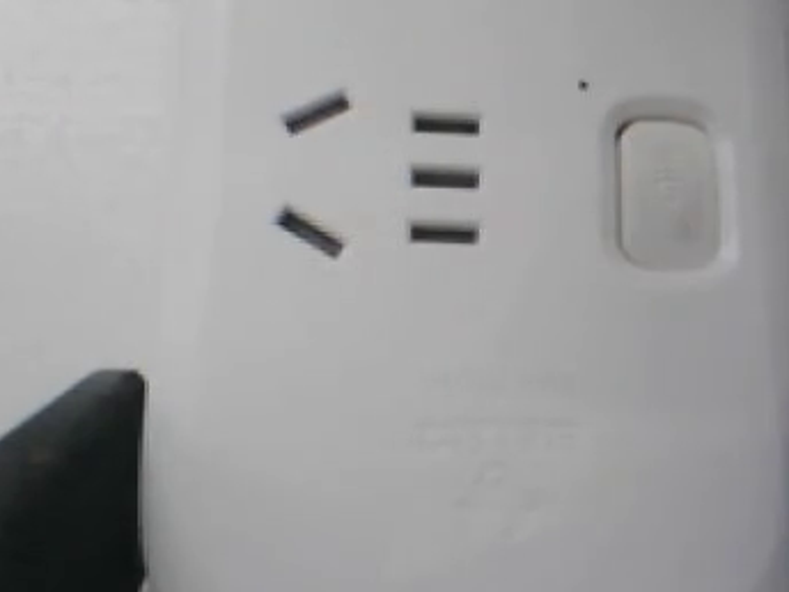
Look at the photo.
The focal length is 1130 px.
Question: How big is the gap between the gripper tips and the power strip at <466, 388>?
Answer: 0.6 in

